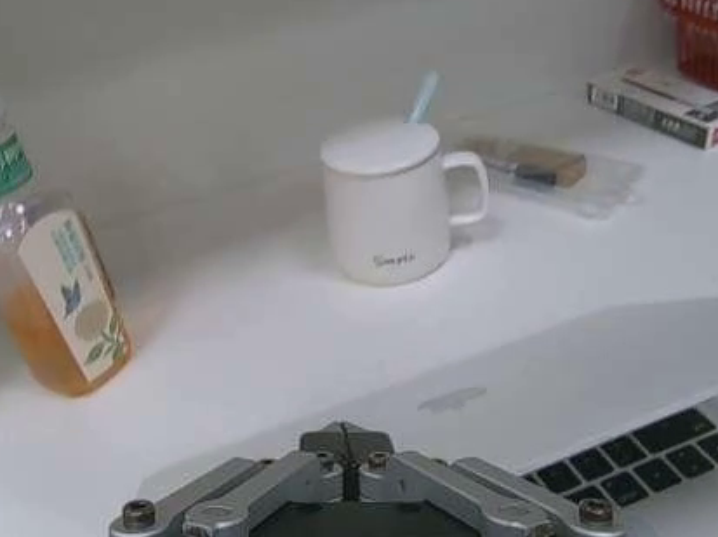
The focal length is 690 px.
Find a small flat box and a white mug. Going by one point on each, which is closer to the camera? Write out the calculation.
Small flat box: at (671, 105), depth ≈ 57.9 cm
White mug: at (390, 198), depth ≈ 43.9 cm
Comparison: 43.9 < 57.9
Answer: white mug
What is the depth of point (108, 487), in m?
0.368
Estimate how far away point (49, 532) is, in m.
0.350
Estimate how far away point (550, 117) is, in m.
0.637
